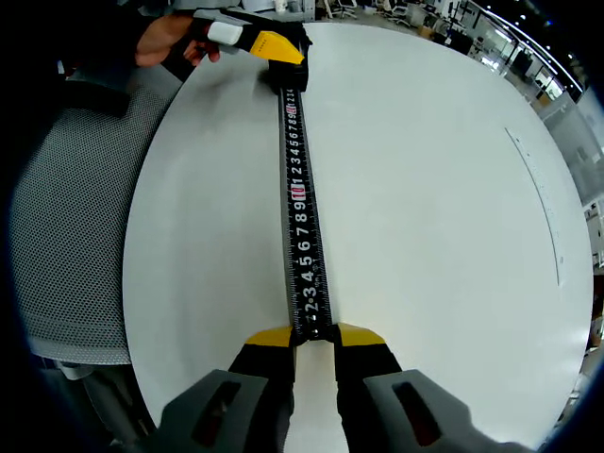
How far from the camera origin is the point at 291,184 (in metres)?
0.141

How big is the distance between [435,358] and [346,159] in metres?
0.184

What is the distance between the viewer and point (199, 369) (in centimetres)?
11.4

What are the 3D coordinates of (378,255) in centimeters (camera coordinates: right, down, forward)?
(5.0, 1.7, 13.9)

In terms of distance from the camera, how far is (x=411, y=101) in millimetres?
193

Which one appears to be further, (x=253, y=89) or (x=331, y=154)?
(x=253, y=89)

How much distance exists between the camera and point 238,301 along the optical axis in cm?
13.1

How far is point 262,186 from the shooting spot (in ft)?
0.516

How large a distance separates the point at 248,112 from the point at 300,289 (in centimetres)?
19.1

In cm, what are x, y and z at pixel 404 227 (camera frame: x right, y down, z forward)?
(7.4, -0.4, 14.5)

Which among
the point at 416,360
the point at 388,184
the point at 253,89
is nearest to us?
the point at 416,360

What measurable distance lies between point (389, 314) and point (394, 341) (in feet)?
0.071

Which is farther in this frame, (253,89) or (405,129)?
(253,89)

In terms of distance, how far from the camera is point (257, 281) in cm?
13.5

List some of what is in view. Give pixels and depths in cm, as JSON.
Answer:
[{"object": "blade", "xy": [299, 236], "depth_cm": 13.0}]

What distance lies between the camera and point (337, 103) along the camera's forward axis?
0.615 feet

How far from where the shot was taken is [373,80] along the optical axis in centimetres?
20.6

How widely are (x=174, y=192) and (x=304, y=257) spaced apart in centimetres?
14.3
